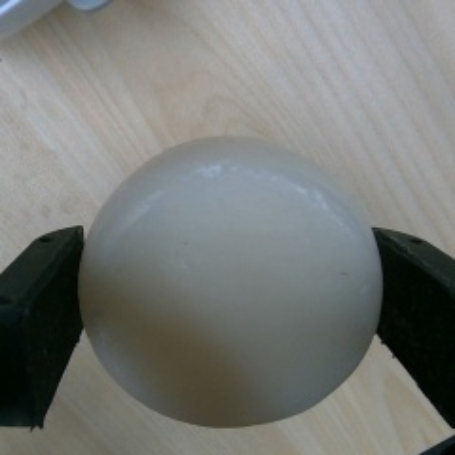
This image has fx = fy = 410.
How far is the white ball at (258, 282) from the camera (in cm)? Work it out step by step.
Physical size ≈ 6.0 cm
Opposite edges: (80, 282), (380, 282)
Apparent size = 380 - 80 = 300 px
Distance from the camera = focal length * physical size / apparent size = 410 * 6.0 / 300 = 8.2 cm
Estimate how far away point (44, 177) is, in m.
0.180
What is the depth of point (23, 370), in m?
0.067
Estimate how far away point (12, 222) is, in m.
0.185
